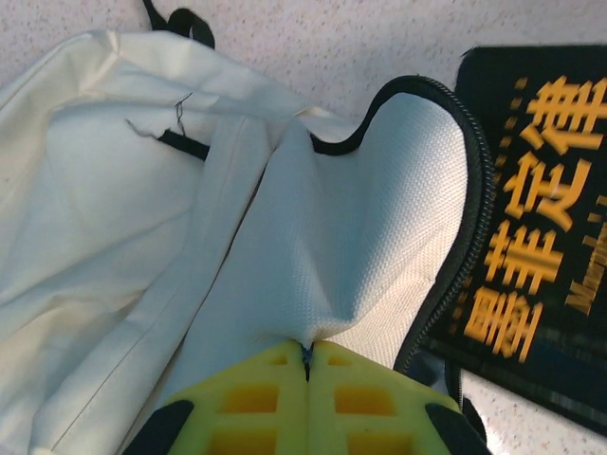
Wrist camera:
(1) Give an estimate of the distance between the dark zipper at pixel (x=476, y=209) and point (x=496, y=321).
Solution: 8.7 centimetres
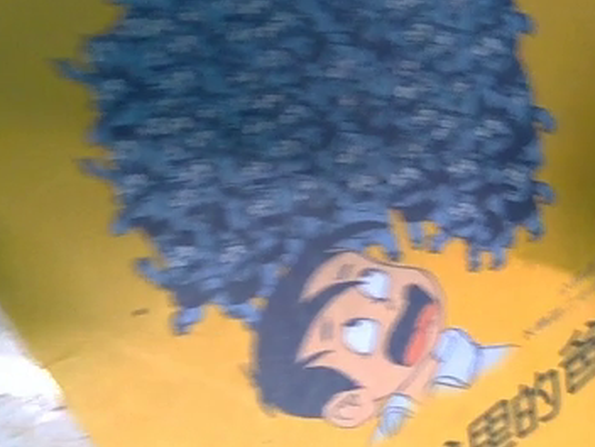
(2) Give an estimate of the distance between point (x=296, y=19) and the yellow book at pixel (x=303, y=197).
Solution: 3.4 centimetres
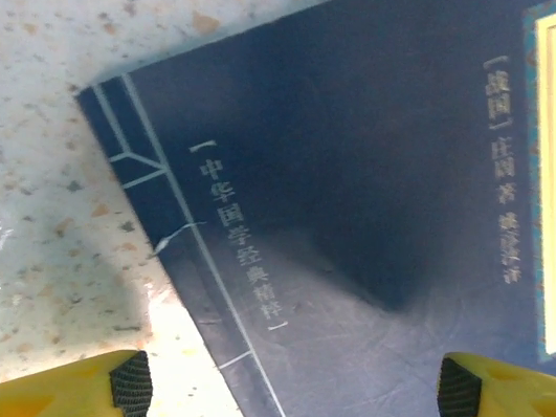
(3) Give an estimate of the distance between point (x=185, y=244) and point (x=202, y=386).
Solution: 4.4 centimetres
